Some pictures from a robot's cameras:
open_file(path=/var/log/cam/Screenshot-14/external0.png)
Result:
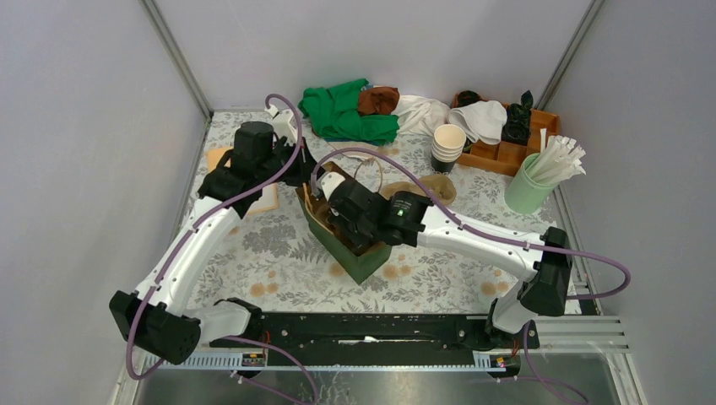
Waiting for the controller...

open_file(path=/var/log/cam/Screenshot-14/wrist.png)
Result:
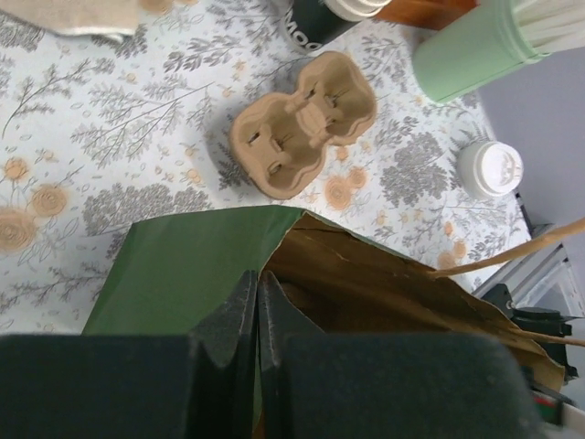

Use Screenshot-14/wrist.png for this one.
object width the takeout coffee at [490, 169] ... 0.096 metres
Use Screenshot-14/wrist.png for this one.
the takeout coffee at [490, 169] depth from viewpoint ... 0.607 metres
